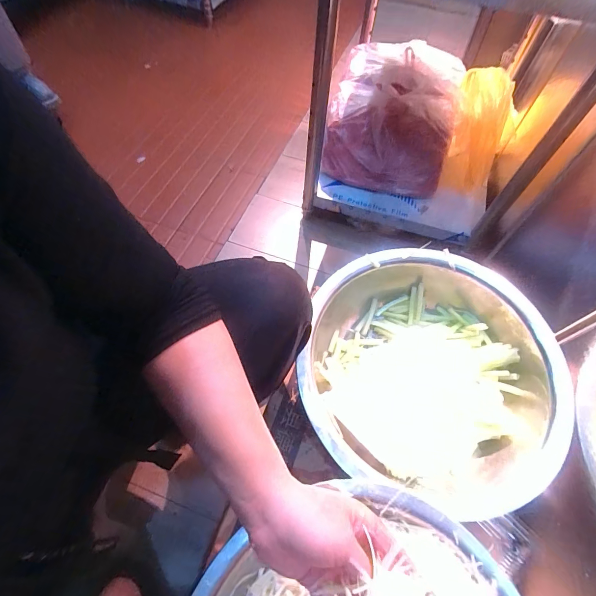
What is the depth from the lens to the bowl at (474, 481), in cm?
47.8
